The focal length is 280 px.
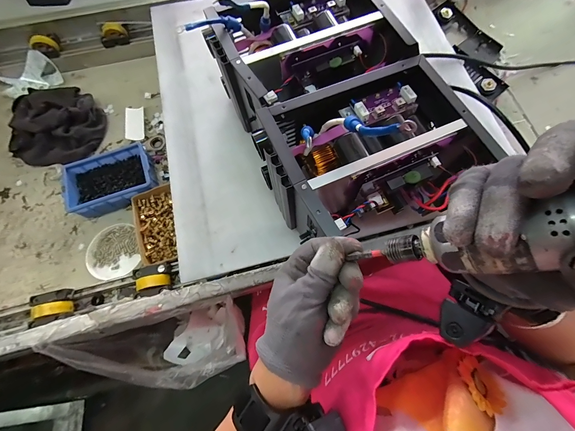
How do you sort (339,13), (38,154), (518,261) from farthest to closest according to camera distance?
(38,154) > (339,13) > (518,261)

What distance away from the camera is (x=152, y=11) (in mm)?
593

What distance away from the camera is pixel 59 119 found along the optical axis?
56.5cm

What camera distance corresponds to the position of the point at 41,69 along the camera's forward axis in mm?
629

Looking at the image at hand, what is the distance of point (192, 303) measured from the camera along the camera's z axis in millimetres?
412

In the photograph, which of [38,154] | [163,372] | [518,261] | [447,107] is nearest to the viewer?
[518,261]

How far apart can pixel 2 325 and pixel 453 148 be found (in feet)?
2.360

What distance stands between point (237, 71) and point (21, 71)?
2.037ft

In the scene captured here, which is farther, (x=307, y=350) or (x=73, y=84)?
(x=73, y=84)

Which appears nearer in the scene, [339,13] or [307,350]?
[307,350]

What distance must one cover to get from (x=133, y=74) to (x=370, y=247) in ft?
2.100

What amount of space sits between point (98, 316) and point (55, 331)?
57 mm

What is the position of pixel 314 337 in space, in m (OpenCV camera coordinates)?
(0.022, 0.097, 0.225)

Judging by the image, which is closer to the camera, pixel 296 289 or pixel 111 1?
pixel 296 289

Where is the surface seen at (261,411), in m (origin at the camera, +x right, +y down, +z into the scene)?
(-0.019, 0.152, 0.225)

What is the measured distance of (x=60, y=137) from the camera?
1.909ft

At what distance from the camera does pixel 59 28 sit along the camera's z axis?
623 millimetres

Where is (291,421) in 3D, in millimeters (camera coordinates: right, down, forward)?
(4, 166, 232)

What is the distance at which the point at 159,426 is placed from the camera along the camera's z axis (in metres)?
0.943

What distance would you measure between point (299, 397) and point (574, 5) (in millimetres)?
1141

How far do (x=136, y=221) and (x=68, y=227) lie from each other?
6.03 inches

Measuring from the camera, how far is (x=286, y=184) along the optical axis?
301mm

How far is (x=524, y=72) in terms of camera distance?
0.608 metres
